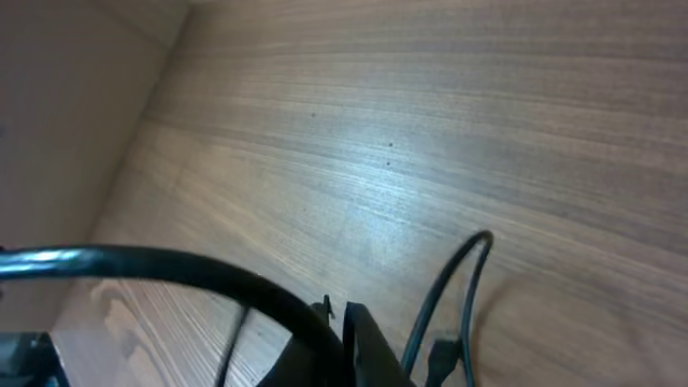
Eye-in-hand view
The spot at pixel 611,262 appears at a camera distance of 0.24 m.
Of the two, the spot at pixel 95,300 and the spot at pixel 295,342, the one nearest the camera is the spot at pixel 295,342.
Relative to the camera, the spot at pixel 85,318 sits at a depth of 0.67 m.
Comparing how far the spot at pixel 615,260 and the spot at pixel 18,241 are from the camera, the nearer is the spot at pixel 615,260.
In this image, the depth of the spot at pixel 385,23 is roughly 0.42 m.
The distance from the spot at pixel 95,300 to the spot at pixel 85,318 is 0.04 m.
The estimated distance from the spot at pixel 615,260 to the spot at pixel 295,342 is 0.27 m.
